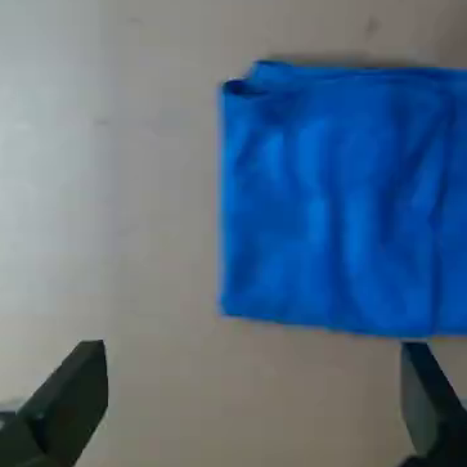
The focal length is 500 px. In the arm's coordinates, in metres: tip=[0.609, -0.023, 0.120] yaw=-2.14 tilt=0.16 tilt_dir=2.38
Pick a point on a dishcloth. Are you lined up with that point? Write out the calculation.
Dishcloth: at (385, 202)
Going straight down, the gripper lands at: (275, 218)
Gap right in the image ≈ 0.057 m
Gap up in the image ≈ 0.009 m
Image right, in the arm's axes = (cos(yaw), sin(yaw)) = (cos(-2.14), sin(-2.14)) = (-0.539, -0.842)
Image up, in the arm's axes = (-sin(yaw), cos(yaw)) = (0.842, -0.539)
Move = gap right × image right + gap up × image up = 0.057 × (-0.539, -0.842) + 0.009 × (0.842, -0.539) = (-0.023, -0.053) m
Goal = tip + move = (0.609, -0.023) + (-0.023, -0.053) = (0.586, -0.076) m
Distance to move = √((-0.023)² + (-0.053)²) = 0.058 m
Lined up (within 0.02 m)? 0.058 ≥ 0.02, so no
